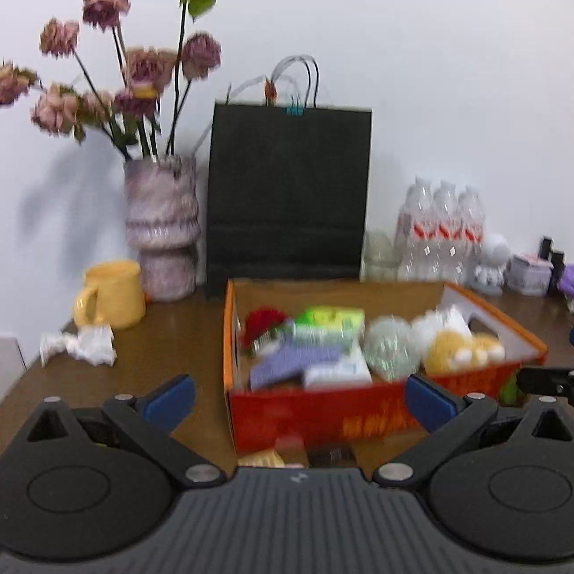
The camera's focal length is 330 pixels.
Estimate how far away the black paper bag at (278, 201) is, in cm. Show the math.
Physical size ≈ 25.0 cm
Edge pixels: (207, 198), (366, 206)
Apparent size = √((366 − 207)² + (206 − 198)²) = 159 px
Depth = focal length × physical size / apparent size = 330 × 25.0 / 159 = 51.9 cm
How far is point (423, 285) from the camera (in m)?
0.475
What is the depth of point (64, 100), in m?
0.288
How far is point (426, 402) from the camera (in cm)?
11.4
